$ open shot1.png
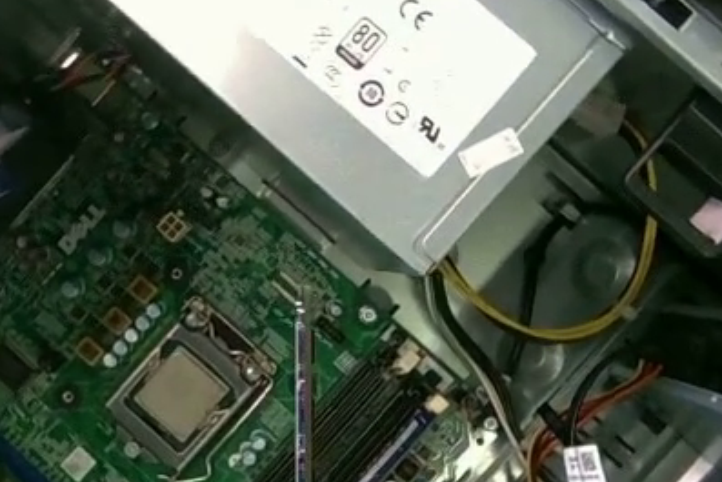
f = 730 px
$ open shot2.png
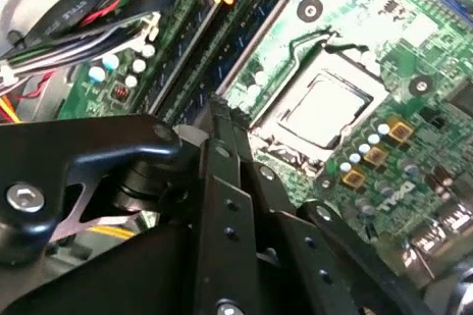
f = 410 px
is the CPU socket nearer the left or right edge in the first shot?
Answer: left
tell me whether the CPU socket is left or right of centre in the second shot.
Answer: right
